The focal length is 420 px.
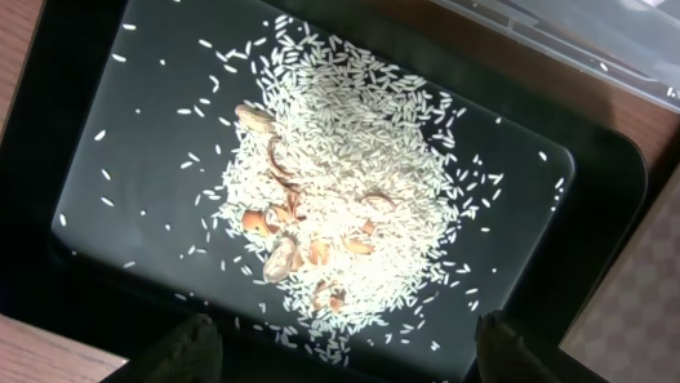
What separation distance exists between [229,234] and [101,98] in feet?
0.302

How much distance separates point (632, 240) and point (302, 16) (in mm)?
221

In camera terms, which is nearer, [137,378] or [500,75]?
[137,378]

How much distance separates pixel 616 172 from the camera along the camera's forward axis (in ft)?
0.670

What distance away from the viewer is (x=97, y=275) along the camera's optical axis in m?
0.225

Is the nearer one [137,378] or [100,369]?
[137,378]

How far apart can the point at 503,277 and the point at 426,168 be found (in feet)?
0.262

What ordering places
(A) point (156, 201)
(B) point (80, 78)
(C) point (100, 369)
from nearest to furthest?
1. (B) point (80, 78)
2. (A) point (156, 201)
3. (C) point (100, 369)

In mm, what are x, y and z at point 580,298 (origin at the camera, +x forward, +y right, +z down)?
(203, 118, 53)

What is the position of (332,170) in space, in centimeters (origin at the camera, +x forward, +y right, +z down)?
(21.7, -0.4, -1.1)

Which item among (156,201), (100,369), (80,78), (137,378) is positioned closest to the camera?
(137,378)

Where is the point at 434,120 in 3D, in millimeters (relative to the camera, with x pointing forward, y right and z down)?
(217, 49, -37)

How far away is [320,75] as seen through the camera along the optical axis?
209 millimetres

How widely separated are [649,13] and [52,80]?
0.266m

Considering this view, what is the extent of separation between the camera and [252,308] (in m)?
0.233

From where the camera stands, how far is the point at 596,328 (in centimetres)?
24.7

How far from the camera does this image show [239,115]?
21.1 centimetres

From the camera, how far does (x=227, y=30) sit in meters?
0.203

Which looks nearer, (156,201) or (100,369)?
(156,201)

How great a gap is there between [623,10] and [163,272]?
262 mm

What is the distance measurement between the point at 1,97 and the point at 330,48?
165 millimetres

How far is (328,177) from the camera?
21.7cm

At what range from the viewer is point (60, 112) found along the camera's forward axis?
0.194 meters
